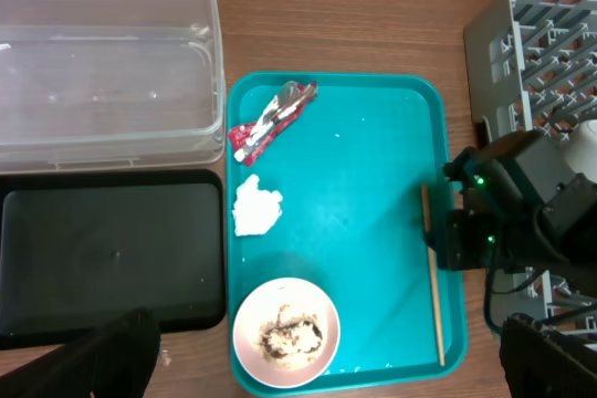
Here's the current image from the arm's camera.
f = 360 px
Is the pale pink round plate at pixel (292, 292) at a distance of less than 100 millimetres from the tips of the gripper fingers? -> No.
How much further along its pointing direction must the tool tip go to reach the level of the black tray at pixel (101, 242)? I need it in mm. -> 292 millimetres.
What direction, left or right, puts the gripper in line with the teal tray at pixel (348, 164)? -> Right.
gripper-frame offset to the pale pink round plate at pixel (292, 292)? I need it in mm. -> Left 47 millimetres, down 218 millimetres and forward 269 millimetres.
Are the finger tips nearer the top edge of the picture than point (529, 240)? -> No.
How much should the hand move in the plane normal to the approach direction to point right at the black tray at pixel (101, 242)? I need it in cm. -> Left 27.8 centimetres and down 16.3 centimetres.
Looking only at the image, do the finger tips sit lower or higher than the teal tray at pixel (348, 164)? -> Lower.
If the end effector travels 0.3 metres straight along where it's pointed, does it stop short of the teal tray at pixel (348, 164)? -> Yes.
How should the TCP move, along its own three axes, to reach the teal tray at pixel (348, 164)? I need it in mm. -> Right 23 millimetres, down 102 millimetres and forward 397 millimetres.
